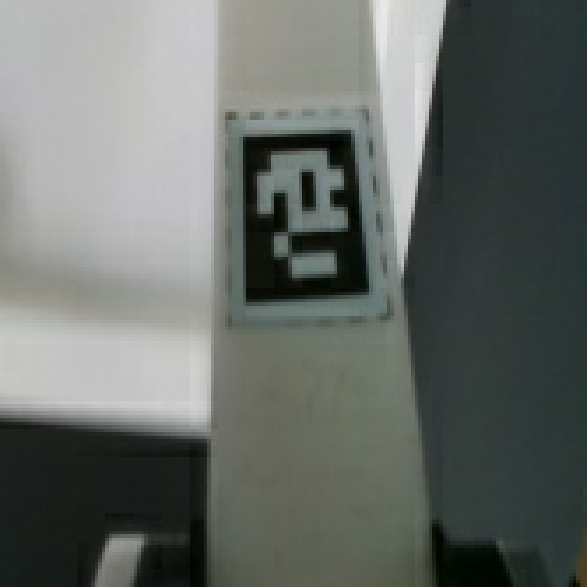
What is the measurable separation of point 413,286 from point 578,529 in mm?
157

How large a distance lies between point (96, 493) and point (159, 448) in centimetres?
3.8

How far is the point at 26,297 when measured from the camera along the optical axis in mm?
241

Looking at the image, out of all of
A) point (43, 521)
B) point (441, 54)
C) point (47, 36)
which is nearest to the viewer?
point (47, 36)

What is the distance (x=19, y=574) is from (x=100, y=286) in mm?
120

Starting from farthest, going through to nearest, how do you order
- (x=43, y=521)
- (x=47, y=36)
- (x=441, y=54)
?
1. (x=43, y=521)
2. (x=441, y=54)
3. (x=47, y=36)

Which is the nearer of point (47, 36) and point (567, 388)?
point (47, 36)

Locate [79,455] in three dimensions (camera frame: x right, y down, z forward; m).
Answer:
(-0.112, 0.047, 0.288)

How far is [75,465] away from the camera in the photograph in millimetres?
289

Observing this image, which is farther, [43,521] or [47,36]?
[43,521]

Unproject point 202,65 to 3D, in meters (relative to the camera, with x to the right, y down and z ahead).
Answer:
(-0.040, -0.056, 0.238)

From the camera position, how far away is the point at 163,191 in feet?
0.826

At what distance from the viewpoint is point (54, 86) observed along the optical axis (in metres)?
0.233

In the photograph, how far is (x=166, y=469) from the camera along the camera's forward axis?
0.297m

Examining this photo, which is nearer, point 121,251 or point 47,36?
point 47,36

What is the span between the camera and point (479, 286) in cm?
29.0

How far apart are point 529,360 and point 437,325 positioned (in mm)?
56

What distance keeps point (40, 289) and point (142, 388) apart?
0.051 metres

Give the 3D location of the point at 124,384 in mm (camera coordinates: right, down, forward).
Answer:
(-77, 23, 251)

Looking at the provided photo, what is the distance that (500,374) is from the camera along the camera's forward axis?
30.8 cm

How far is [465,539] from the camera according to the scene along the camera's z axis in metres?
0.339

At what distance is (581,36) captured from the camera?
259 mm

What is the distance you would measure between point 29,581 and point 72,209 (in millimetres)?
134
